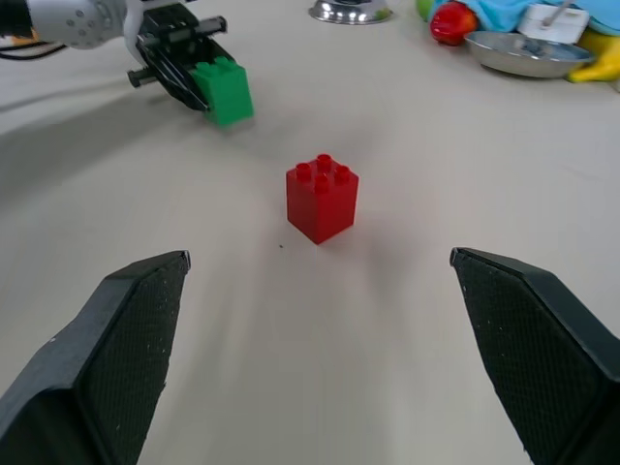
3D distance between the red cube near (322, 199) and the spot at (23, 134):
312mm
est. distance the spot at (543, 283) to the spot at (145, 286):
78mm
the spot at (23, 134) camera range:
352mm
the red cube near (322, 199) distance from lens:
215mm
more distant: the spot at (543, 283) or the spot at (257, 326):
The spot at (257, 326)
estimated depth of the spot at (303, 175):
225mm
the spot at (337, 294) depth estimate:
209mm
